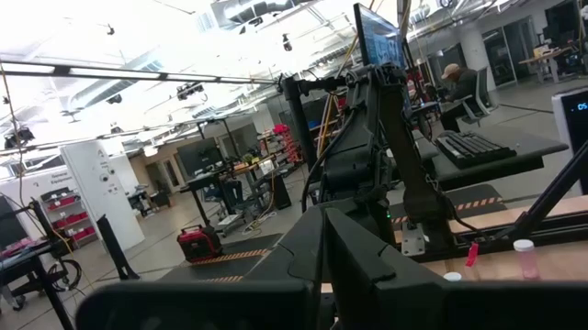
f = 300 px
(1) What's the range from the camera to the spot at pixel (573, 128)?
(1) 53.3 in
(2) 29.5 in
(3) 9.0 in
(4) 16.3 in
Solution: 1
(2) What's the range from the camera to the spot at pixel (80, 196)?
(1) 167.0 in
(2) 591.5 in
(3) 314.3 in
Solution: 1
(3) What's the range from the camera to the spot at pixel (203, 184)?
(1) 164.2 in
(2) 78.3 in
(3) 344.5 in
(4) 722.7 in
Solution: 1
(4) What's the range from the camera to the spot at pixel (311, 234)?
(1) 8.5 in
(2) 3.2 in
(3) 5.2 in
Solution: 2
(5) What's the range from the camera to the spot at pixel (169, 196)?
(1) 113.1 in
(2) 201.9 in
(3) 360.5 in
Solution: 2
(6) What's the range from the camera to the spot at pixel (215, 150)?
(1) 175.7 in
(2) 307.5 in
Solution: 1
